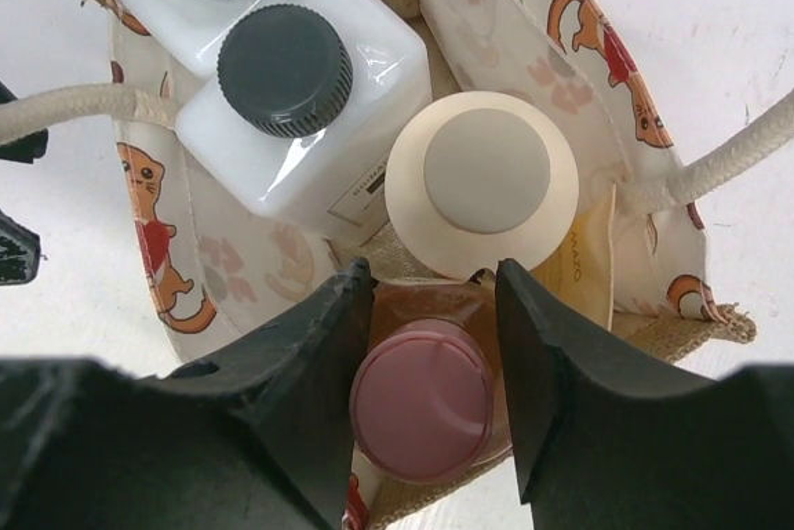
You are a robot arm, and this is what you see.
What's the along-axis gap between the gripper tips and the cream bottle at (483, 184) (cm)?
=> 2.8cm.
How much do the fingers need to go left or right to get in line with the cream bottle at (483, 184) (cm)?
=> 1.5cm right.
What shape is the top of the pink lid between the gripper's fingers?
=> The top of the pink lid is round.
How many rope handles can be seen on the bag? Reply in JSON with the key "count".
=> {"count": 2}
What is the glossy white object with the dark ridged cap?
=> A plastic bottle
